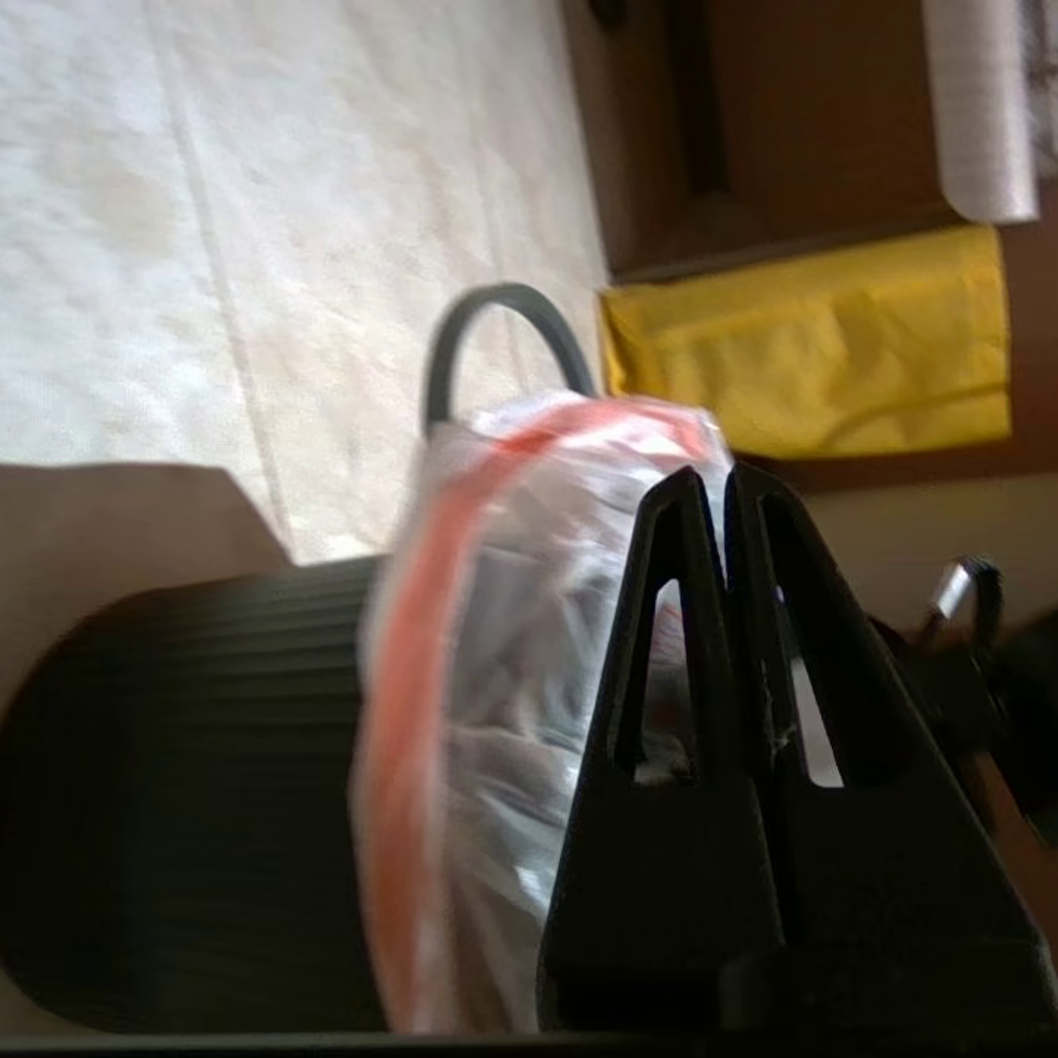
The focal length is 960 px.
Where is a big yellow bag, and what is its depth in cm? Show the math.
Pixel: (835, 347)
Edge pixels: (796, 259), (823, 455)
Apparent size = √((823 - 796)² + (455 - 259)²) = 198 px
Actual size ≈ 18.7 cm
Depth = focal length · actual size / apparent size = 960 · 18.7 / 198 = 90.7 cm
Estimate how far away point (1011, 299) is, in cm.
108.6
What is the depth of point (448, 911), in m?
0.226
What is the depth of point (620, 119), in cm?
93.7
